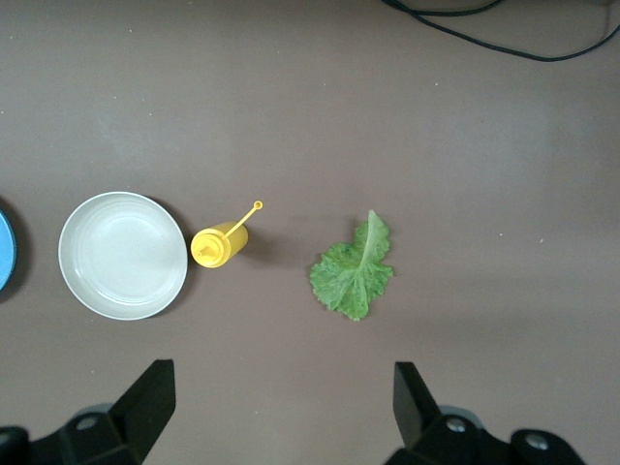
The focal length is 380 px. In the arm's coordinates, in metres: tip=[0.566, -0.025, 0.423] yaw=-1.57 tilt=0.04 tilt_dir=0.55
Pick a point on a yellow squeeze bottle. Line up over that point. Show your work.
Yellow squeeze bottle: at (218, 242)
Going straight down, the gripper lands at: (308, 249)
Error right in the image ≈ -0.099 m
Error up in the image ≈ 0.028 m
Image right, in the arm's axes = (cos(yaw), sin(yaw)) = (cos(-1.57), sin(-1.57)) = (0.001, -1.000)
Image up, in the arm's axes = (-sin(yaw), cos(yaw)) = (1.000, 0.001)
Move = error right × image right + error up × image up = -0.099 × (0.001, -1.000) + 0.028 × (1.000, 0.001) = (0.028, 0.099) m
Goal = tip + move = (0.566, -0.025) + (0.028, 0.099) = (0.594, 0.074) m
Length of the move = √(0.028² + 0.099²) = 0.103 m
Lined up before moving (within 0.02 m)? 0.103 ≥ 0.02, so no
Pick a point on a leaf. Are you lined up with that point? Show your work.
Leaf: at (350, 276)
Going straight down, the gripper lands at: (308, 249)
Error right in the image ≈ 0.063 m
Error up in the image ≈ -0.040 m
Image right, in the arm's axes = (cos(yaw), sin(yaw)) = (cos(-1.57), sin(-1.57)) = (0.001, -1.000)
Image up, in the arm's axes = (-sin(yaw), cos(yaw)) = (1.000, 0.001)
Move = error right × image right + error up × image up = 0.063 × (0.001, -1.000) + (-0.040) × (1.000, 0.001) = (-0.040, -0.063) m
Goal = tip + move = (0.566, -0.025) + (-0.040, -0.063) = (0.526, -0.088) m
Length of the move = √((-0.040)² + (-0.063)²) = 0.075 m
Lined up (within 0.02 m)? 0.075 ≥ 0.02, so no
